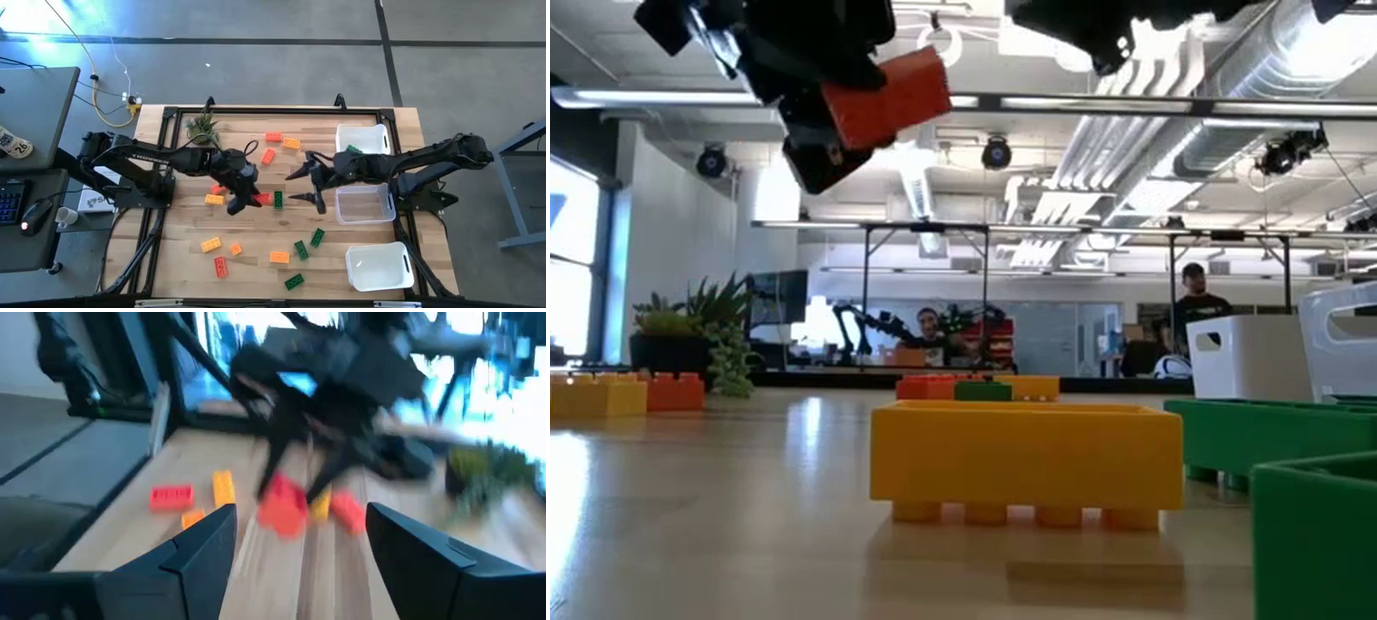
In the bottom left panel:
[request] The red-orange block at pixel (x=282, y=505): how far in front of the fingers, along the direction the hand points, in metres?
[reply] 0.101 m
